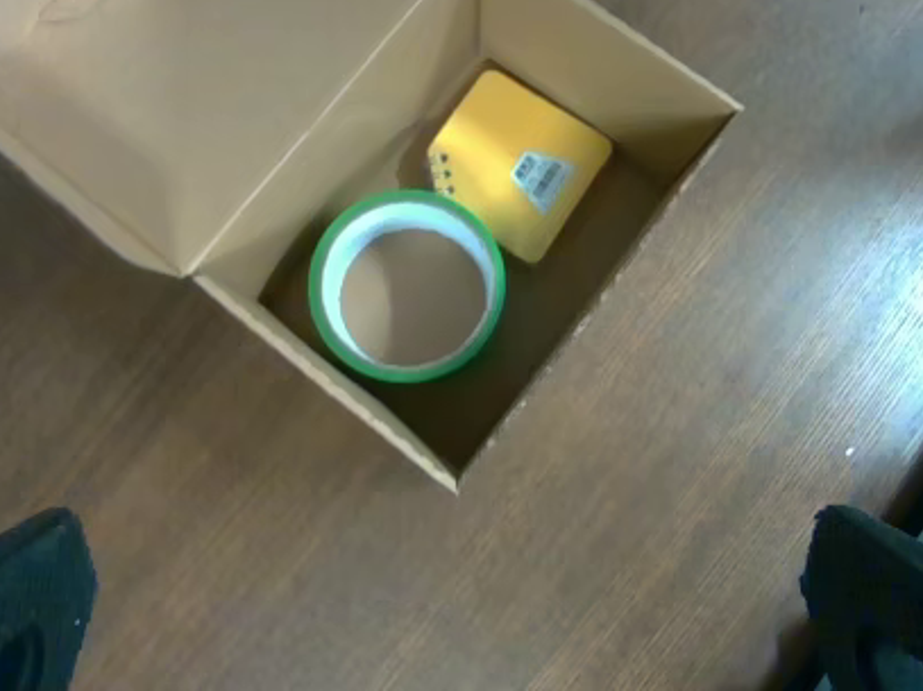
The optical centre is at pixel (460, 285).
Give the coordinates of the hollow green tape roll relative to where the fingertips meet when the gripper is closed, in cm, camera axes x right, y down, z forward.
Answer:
(-2.7, -6.8, 24.8)
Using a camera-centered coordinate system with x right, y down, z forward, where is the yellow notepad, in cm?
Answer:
(3.1, -6.7, 38.1)
